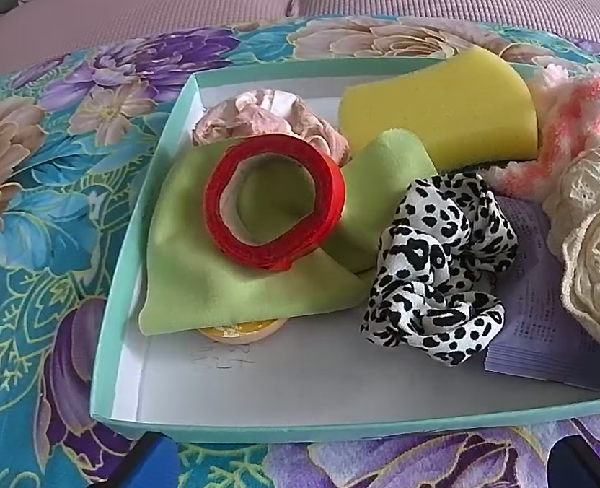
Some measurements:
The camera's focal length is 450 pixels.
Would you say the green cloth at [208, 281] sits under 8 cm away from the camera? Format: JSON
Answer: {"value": false}
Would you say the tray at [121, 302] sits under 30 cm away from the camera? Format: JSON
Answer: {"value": true}
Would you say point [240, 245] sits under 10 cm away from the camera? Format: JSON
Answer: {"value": false}
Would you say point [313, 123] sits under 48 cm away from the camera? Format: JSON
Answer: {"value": true}
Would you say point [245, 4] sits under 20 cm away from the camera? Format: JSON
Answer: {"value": false}
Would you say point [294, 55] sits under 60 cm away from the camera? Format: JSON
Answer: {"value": true}
